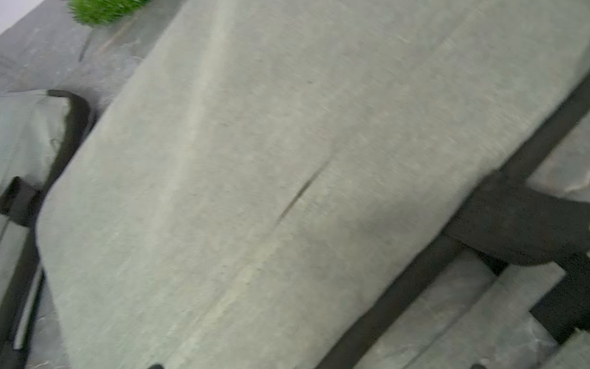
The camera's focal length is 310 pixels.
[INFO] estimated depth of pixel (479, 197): 14.2 cm
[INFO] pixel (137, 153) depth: 25.7 cm
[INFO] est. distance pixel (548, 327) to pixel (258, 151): 17.5 cm
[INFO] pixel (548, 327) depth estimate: 14.1 cm
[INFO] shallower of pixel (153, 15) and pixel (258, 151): Pixel (258, 151)
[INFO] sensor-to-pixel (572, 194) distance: 15.4 cm
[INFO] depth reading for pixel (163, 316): 19.5 cm
